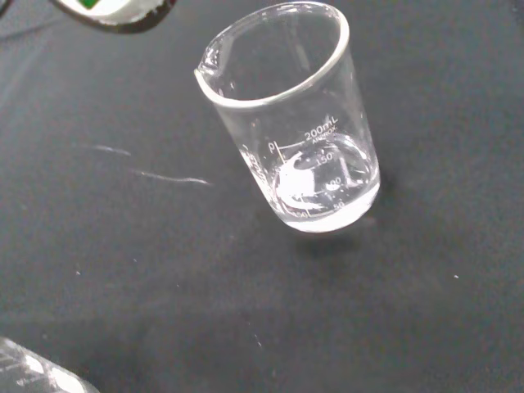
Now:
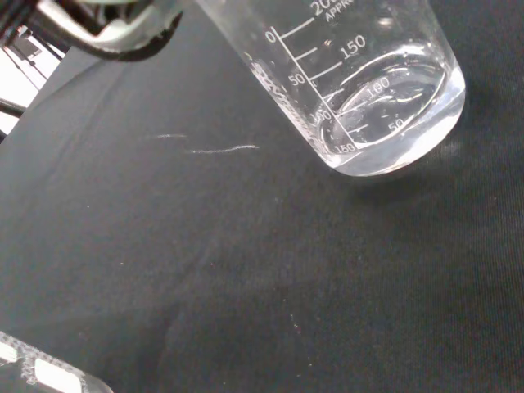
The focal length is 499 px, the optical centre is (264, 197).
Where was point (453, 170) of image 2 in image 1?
[371, 239]
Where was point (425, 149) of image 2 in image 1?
[351, 221]
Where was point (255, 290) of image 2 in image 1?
[221, 312]
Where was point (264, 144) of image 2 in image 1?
[215, 182]
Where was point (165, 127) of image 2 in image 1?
[104, 138]
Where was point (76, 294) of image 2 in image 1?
[30, 298]
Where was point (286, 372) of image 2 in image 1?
[254, 379]
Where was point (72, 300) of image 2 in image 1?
[26, 303]
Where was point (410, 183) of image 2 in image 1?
[341, 243]
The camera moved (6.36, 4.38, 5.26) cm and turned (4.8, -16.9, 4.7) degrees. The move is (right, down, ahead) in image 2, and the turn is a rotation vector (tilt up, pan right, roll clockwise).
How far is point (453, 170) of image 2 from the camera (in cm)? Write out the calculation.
Match in image 1: (371, 239)
Lens distortion: small
With the camera's turn undone = (371, 239) rotated by (-4.8, 16.9, -4.7) degrees = (548, 273)
Disparity in y = 273 - 170 = 103 px
Pixels from centre = 273 - 197 = 76 px
Depth = (focal length × move down - pixels from centre × move ahead) / disparity = (499 × 4.38 - 76 × 5.26) / 103 = (2185.62 - 399.76) / 103 = 1785.86 / 103 = 17.3 cm
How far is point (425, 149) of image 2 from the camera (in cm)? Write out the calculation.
Match in image 1: (351, 221)
Lens distortion: small
With the camera's turn undone = (351, 221) rotated by (-4.8, 16.9, -4.7) degrees = (521, 254)
Disparity in y = 254 - 149 = 105 px
Pixels from centre = 254 - 197 = 57 px
Depth = (focal length × move down - pixels from centre × move ahead) / disparity = (499 × 4.38 - 57 × 5.26) / 105 = (2185.62 - 299.82) / 105 = 1885.8 / 105 = 18.0 cm
